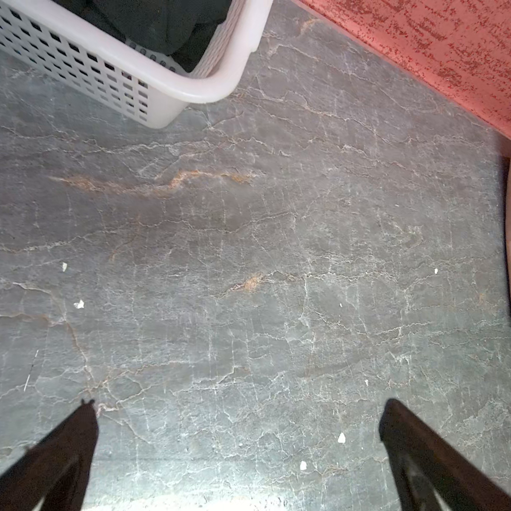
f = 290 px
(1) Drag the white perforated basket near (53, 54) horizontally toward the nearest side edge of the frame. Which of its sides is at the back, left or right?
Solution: Right
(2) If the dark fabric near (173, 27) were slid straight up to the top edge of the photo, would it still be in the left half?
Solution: Yes
